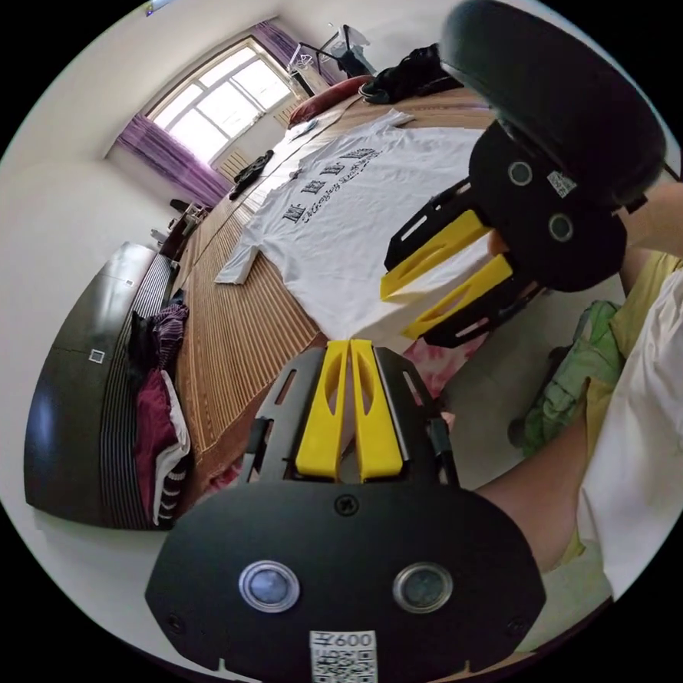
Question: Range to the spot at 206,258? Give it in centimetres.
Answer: Roughly 114.0 cm

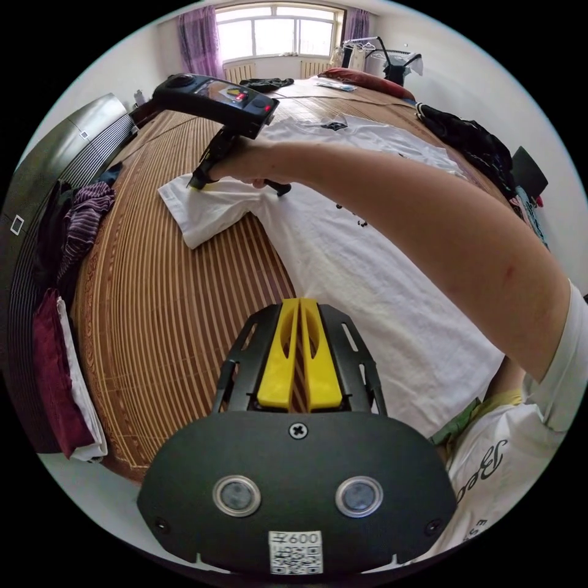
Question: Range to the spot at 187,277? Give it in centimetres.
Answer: Roughly 27.9 cm

